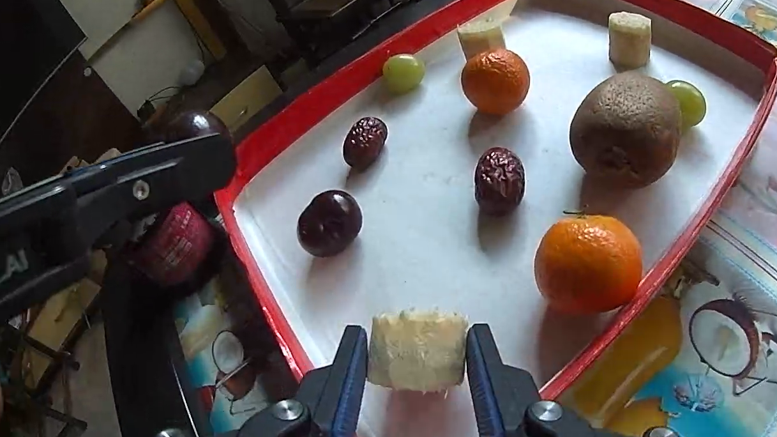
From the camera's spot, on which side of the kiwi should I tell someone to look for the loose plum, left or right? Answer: left
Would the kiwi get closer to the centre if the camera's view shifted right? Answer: yes
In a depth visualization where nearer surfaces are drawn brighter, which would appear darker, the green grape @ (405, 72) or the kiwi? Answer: the green grape
